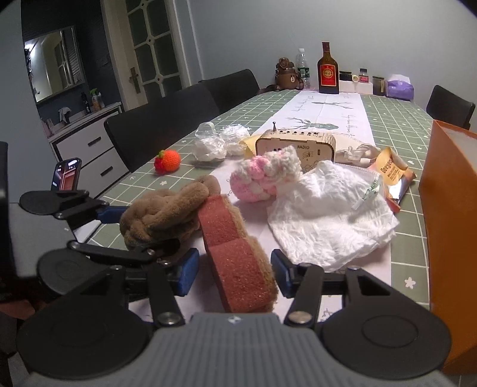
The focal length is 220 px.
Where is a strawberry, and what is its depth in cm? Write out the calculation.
Pixel: (167, 161)
Edge pixels: (167, 149), (167, 174)
Size in pixels = 174 - 149 = 25 px
True size: about 4.8 cm
Depth = focal length * true size / size in pixels = 220 * 4.8 / 25 = 42.2 cm
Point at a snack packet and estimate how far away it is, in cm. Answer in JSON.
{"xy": [393, 176], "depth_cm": 24.7}
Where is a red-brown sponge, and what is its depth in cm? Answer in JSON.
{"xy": [235, 253], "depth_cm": 14.3}
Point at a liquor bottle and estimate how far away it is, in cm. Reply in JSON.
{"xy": [328, 70], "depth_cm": 80.2}
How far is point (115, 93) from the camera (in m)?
1.634
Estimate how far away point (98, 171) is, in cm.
162.8
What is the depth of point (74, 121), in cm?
163.9
